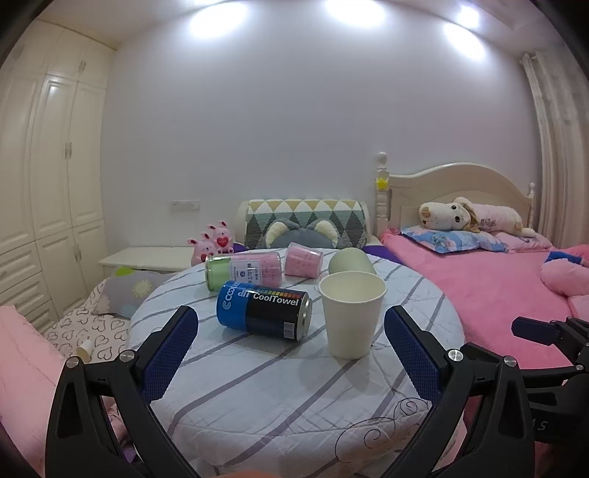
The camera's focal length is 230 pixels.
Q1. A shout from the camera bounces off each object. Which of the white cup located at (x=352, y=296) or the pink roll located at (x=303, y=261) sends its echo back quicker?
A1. the white cup

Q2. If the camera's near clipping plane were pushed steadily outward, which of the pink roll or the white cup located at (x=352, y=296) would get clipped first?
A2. the white cup

